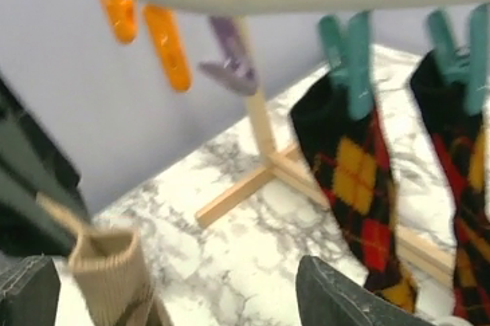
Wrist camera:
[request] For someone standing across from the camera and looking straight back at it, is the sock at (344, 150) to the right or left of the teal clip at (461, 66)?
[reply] right
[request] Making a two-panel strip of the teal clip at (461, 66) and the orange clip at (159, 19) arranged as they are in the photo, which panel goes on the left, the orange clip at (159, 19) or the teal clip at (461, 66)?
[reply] the orange clip
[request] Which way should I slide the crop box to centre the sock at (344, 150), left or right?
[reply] right
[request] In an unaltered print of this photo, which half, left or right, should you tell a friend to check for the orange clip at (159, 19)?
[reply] left
